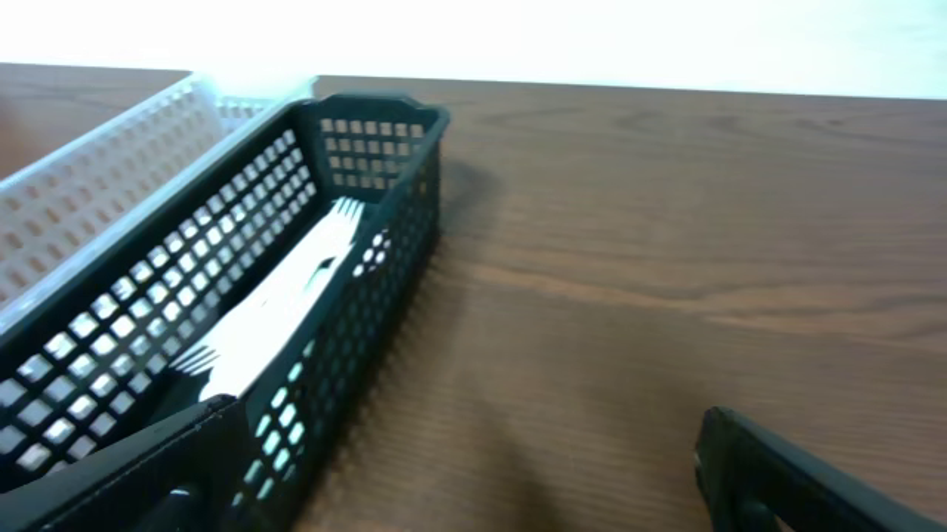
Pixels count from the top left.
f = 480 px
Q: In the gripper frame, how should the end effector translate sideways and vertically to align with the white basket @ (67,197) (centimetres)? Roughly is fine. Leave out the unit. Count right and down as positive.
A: -27, +2
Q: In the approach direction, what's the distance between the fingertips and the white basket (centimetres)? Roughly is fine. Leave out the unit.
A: 24
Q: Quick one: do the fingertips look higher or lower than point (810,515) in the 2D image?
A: higher
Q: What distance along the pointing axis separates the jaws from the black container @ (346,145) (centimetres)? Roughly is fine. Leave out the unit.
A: 30
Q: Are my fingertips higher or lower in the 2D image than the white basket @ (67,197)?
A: lower
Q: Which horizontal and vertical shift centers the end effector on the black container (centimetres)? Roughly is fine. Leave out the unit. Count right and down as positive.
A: -10, +0
